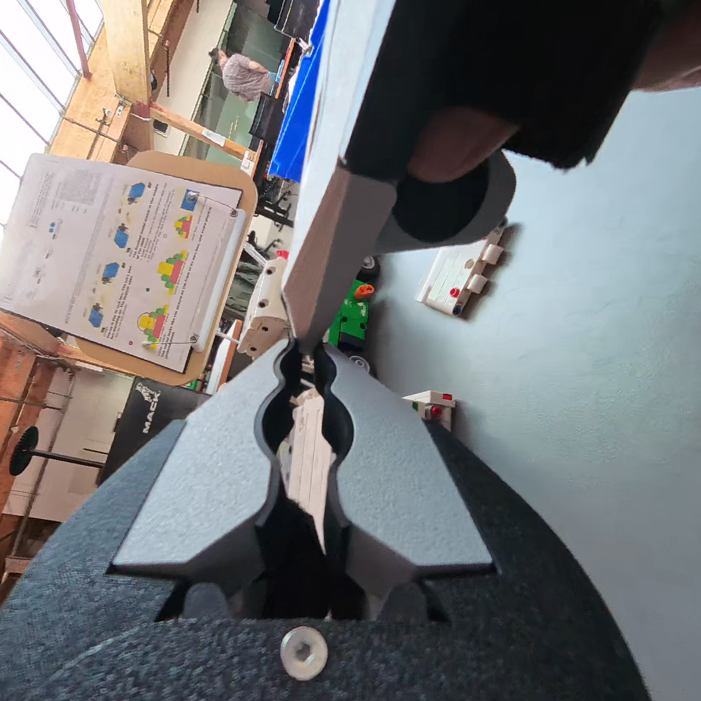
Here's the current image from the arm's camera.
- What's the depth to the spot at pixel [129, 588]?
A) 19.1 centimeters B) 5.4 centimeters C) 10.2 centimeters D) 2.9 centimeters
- B) 5.4 centimeters
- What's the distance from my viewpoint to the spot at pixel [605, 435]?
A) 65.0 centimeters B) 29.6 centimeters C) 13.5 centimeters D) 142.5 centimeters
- C) 13.5 centimeters
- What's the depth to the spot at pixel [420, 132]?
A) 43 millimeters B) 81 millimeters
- B) 81 millimeters
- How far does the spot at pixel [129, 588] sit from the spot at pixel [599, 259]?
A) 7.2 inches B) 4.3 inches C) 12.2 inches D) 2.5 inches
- A) 7.2 inches
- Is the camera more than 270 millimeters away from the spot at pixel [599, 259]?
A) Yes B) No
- B) No
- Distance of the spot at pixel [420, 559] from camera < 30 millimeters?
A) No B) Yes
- A) No
